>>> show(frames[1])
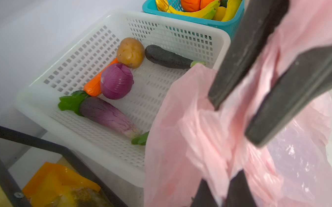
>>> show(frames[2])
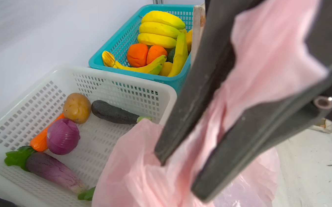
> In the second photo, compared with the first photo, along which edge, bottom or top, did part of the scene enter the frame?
Top
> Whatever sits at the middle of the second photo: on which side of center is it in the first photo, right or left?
Right
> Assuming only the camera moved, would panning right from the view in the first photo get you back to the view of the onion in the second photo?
Yes
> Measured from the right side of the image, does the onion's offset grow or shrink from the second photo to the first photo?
Shrink
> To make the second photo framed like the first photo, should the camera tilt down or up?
Down
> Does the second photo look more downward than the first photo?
No
